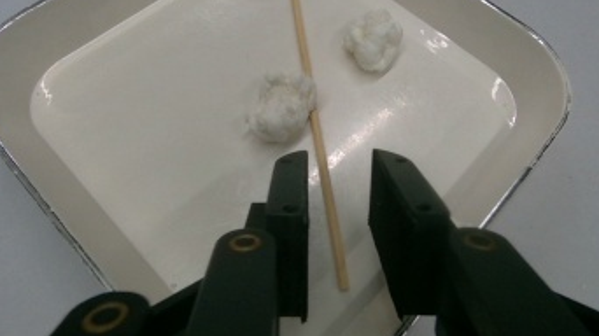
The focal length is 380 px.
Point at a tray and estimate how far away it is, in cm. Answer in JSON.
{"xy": [114, 77], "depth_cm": 13.6}
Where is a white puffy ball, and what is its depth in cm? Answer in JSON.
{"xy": [372, 41], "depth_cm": 13.1}
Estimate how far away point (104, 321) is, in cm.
5.4
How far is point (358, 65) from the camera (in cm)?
14.2
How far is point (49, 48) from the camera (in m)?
0.132
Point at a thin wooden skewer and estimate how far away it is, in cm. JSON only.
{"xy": [333, 224], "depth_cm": 11.6}
